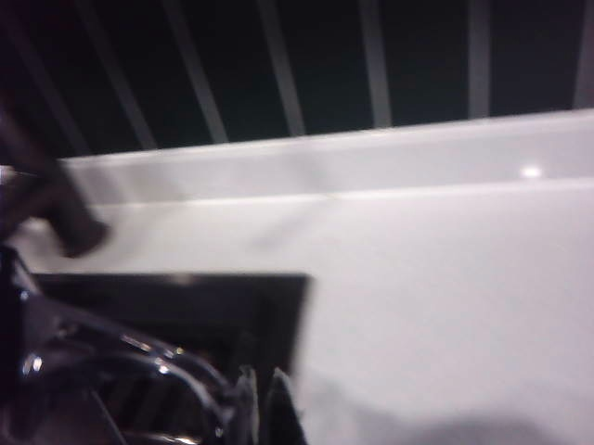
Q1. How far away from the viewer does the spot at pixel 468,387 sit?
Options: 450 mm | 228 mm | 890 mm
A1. 228 mm

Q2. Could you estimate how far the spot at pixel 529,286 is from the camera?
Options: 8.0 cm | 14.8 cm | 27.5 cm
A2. 27.5 cm

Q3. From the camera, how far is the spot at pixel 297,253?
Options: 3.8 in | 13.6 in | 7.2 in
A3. 13.6 in

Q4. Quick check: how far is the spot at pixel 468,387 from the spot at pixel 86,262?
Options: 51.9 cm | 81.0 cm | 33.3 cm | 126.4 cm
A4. 33.3 cm

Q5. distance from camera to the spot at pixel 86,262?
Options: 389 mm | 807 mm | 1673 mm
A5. 389 mm

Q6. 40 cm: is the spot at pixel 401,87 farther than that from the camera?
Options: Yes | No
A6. No

